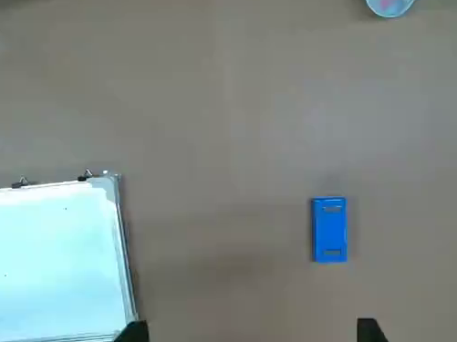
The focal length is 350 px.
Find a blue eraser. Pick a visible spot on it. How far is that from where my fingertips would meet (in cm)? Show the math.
Where the fingertips would meet: at (256, 321), depth ~ 15.6 cm
Blue eraser: at (327, 210), depth ~ 58.1 cm
Forward = object depth - fingertip depth = 58.1 - 15.6 = 42.5 cm
Right of the fingertips ~ 9.4 cm
Down from the fingertips ~ -3.4 cm
Straight-line distance = sqrt(forward**2 + right**2 + down**2) = sqrt(42.5**2 + 9.4**2 + (-3.4)**2) = 43.7 cm
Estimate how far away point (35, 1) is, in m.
0.586
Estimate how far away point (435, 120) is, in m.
0.590
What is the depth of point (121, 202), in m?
0.618
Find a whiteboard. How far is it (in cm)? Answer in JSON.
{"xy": [58, 287], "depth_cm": 63.1}
